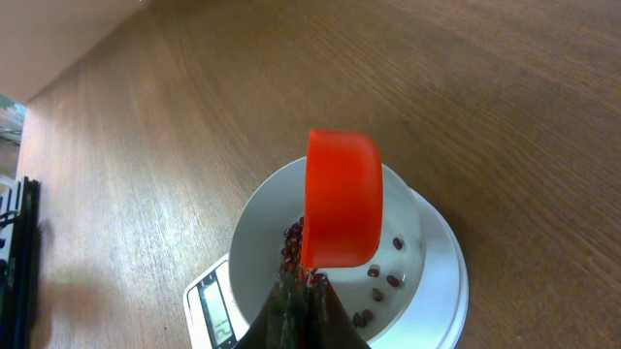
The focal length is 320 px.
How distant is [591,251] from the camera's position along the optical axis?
0.198 m

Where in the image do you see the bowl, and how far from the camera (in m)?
[254, 241], 0.216 m

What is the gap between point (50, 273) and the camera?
0.410m

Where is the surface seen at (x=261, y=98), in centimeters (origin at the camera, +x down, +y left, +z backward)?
(-9.7, 5.9, -40.5)

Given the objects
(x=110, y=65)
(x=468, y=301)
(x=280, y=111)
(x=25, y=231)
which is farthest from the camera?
(x=110, y=65)

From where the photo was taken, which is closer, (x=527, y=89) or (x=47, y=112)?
(x=527, y=89)

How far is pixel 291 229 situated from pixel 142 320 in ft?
0.663

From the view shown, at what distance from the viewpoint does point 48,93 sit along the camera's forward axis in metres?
0.744

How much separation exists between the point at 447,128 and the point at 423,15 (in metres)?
0.162

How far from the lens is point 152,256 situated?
349mm

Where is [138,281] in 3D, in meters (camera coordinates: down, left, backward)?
(0.117, 0.184, -0.340)

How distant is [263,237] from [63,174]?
0.487 metres

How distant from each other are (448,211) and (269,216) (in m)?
0.138

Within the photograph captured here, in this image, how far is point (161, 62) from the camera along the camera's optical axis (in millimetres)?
573

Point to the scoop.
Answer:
(342,198)

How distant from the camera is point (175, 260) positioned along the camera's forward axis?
333 mm

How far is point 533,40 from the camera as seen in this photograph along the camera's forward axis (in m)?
0.287

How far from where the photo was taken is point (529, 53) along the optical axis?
28.1 cm

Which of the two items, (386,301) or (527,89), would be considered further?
(527,89)
